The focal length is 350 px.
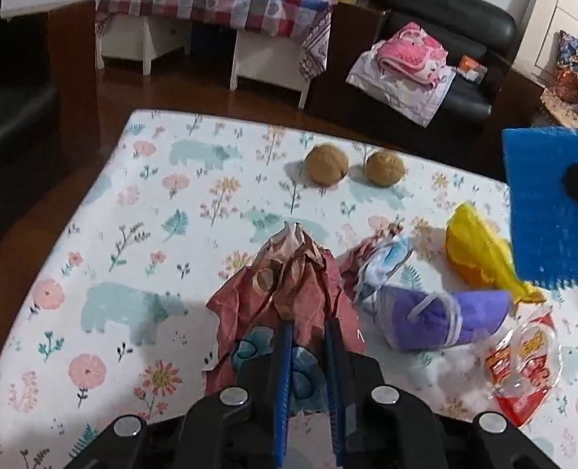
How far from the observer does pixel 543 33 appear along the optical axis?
1266mm

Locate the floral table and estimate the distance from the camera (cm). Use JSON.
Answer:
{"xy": [116, 256], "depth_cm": 21.6}

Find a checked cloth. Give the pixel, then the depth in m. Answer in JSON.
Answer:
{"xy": [212, 3], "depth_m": 1.253}

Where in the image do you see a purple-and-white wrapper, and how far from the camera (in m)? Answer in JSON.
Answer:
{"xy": [432, 312], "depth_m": 0.200}

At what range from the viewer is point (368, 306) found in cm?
21.9

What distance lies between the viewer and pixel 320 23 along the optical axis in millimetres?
1207

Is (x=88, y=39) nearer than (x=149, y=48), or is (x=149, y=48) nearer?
(x=88, y=39)

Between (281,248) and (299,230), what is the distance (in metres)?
0.01

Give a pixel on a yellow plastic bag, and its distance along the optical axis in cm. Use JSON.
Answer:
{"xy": [483, 250], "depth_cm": 24.4}

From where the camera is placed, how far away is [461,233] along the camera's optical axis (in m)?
0.26

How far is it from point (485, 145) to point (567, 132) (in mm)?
1383

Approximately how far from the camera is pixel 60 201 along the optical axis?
33.91 inches

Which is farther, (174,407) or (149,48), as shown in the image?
(149,48)

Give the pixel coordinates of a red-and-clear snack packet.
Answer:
(528, 368)

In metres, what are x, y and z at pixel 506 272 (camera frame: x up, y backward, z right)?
(-0.029, -0.233, 0.170)

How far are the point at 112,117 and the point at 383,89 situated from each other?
44.57 inches

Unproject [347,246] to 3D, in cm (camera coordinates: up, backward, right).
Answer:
(-0.9, -26.2, 4.5)

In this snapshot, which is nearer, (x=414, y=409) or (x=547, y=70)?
(x=414, y=409)

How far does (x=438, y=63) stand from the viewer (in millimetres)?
1216

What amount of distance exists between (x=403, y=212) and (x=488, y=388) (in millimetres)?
172

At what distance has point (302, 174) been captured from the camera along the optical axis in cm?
31.6

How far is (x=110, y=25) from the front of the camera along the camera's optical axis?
1455 mm

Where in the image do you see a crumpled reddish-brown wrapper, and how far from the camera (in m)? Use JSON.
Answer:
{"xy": [283, 298], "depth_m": 0.127}
